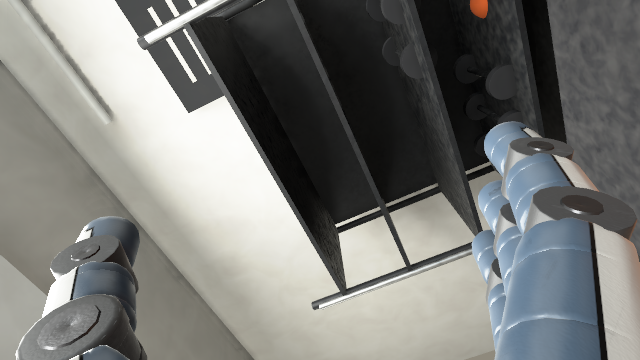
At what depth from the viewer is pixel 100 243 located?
11.3 centimetres

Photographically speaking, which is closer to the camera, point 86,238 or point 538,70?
point 86,238

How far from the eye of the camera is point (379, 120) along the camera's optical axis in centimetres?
251.1

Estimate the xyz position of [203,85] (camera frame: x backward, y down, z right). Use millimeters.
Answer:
(-2566, -706, -870)

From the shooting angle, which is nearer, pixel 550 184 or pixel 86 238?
pixel 550 184

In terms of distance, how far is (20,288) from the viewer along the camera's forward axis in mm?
1944

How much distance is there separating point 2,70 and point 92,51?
0.657m

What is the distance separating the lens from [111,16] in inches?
94.92

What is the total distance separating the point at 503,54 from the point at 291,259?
2.505m

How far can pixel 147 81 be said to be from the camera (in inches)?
102.91

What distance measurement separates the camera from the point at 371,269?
3516mm

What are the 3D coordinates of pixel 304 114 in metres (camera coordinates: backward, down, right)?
(-2.469, -0.471, -0.111)

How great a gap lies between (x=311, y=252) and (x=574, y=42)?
274.3 centimetres

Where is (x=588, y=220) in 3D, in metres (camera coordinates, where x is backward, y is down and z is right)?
(-0.066, 0.008, 0.051)

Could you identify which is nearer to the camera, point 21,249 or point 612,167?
point 612,167

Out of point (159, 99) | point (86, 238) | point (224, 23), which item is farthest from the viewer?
point (159, 99)

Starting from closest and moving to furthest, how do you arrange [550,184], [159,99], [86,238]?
[550,184] < [86,238] < [159,99]

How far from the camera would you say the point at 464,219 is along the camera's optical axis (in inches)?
90.04

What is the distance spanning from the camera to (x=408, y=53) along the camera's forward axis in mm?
1704

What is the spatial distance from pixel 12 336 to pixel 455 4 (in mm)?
3109

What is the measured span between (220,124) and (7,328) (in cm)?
178.0

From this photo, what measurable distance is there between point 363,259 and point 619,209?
3.498 metres

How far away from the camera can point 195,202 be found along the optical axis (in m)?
3.092
